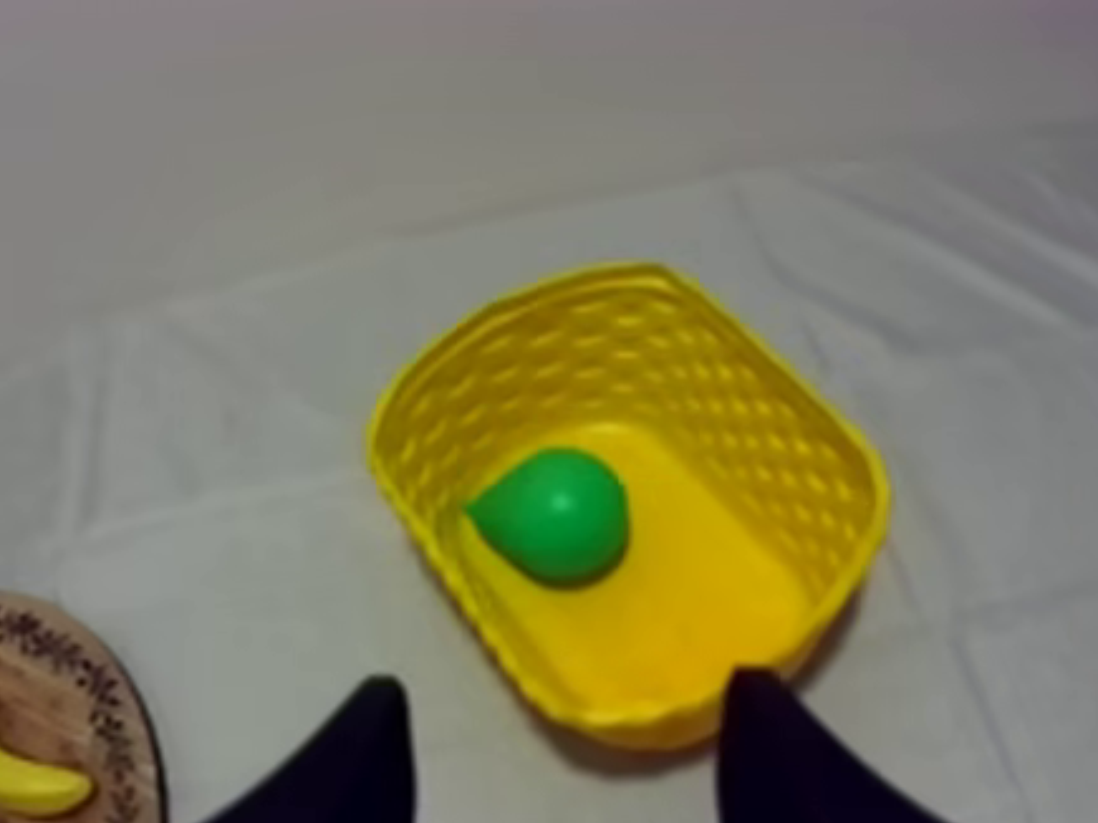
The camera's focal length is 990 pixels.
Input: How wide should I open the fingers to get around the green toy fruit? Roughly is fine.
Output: 7 cm
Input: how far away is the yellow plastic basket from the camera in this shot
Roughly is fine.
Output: 49 cm
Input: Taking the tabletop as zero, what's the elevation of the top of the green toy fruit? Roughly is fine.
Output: 5 cm
